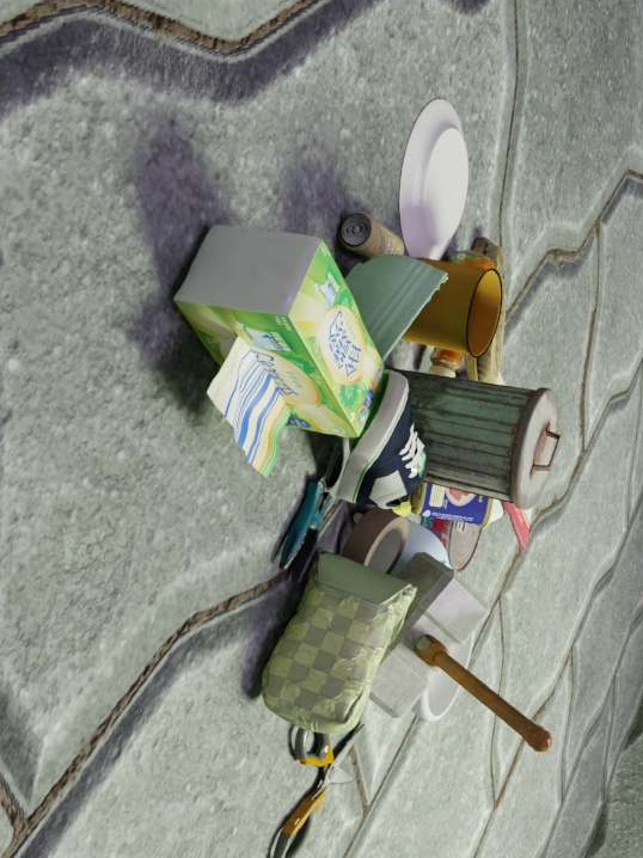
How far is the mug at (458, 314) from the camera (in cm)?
124.2
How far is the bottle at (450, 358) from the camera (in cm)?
131.9
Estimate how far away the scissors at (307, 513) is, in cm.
109.5
